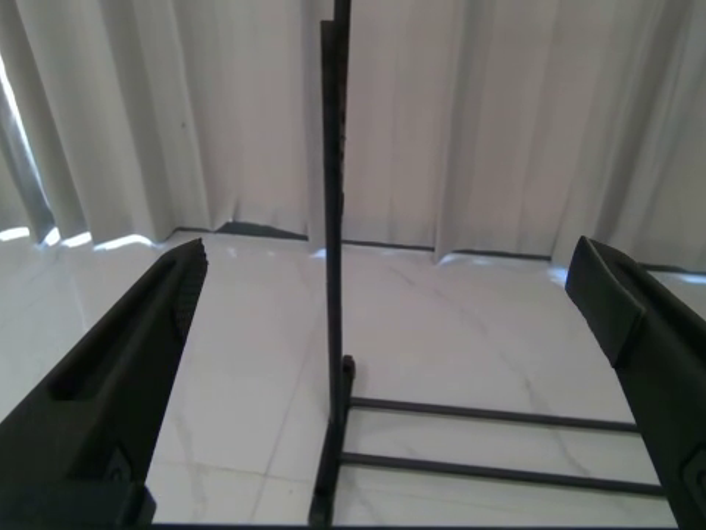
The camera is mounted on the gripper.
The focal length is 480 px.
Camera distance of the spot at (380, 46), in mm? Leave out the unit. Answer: 1304
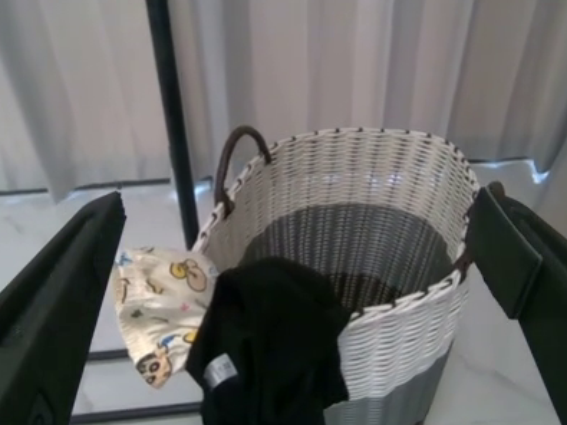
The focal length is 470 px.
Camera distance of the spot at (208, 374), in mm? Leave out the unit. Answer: 390
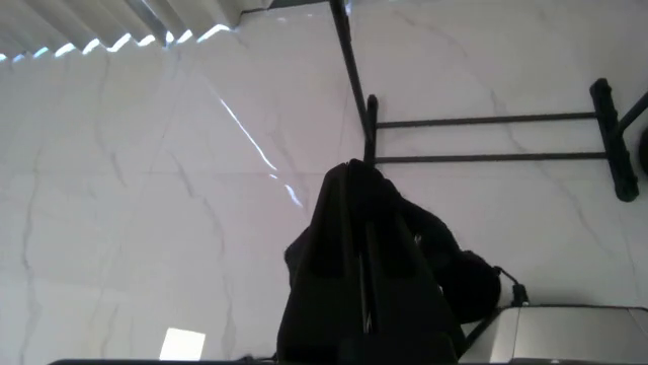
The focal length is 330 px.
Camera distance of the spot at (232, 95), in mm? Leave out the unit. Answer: 1428
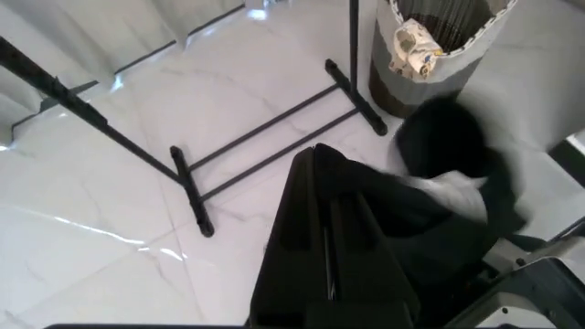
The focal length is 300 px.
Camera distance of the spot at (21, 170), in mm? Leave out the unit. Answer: 1296
